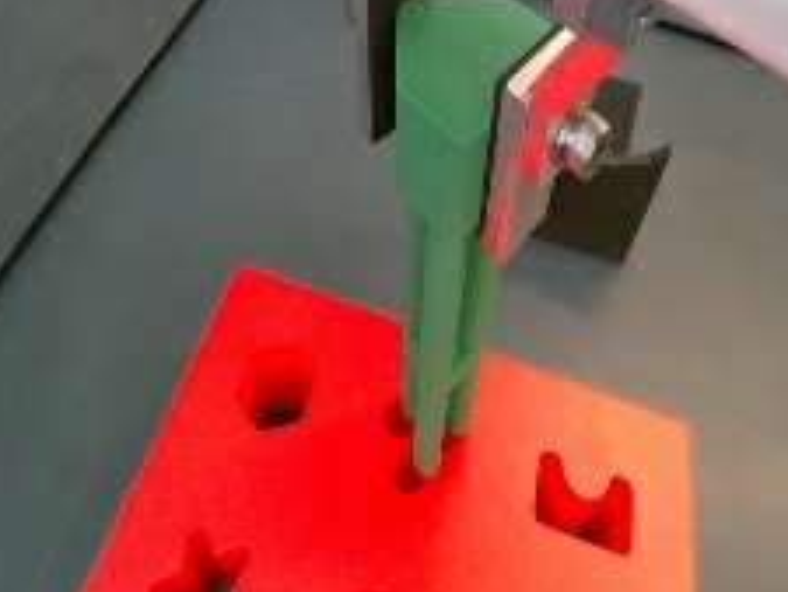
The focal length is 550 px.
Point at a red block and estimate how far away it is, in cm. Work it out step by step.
Position in the image: (548, 569)
Endpoints: (131, 493), (691, 493)
Apparent size = 691 - 131 = 560 px
True size ≈ 23.7 cm
Distance from the camera = focal length × true size / apparent size = 550 × 23.7 / 560 = 23.3 cm
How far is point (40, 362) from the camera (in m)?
0.300
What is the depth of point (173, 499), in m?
0.221
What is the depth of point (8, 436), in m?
0.279
